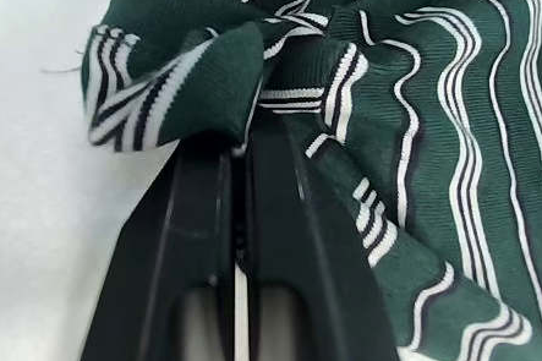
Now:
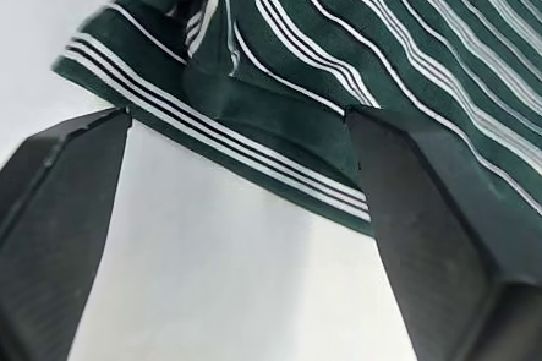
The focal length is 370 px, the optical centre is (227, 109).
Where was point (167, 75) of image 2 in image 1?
moved
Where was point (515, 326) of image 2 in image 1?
on the gripper
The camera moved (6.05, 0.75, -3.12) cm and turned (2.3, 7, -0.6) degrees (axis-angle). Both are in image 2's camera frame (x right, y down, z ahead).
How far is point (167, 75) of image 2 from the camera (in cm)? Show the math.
In image 1: it moved, so can't triangulate
Depth by eye: about 12.3 cm
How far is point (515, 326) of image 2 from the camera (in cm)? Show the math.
In image 1: it moves with the camera, so can't triangulate
Depth by eye: about 5.2 cm
